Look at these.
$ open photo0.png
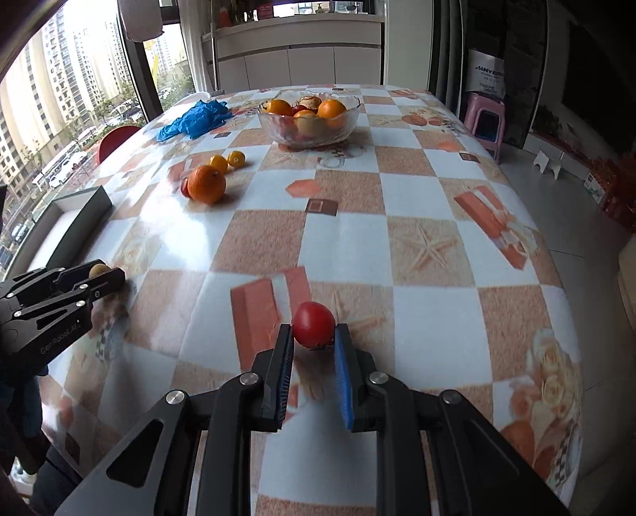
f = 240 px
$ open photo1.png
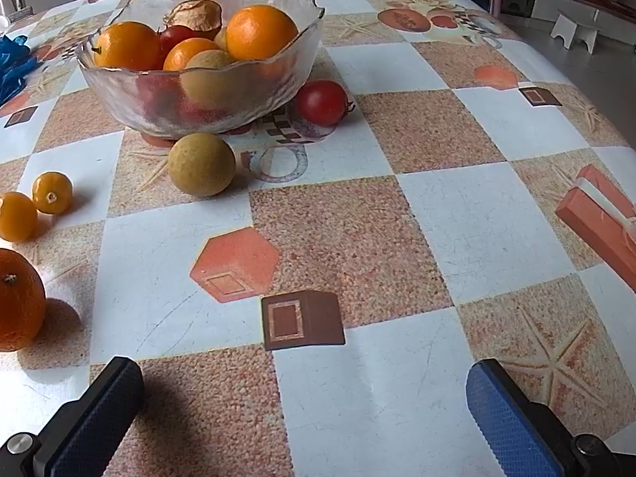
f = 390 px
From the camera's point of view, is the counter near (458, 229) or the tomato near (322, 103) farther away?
The tomato

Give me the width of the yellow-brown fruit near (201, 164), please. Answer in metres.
Approx. 0.026m

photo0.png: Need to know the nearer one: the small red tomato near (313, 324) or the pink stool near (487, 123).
The small red tomato

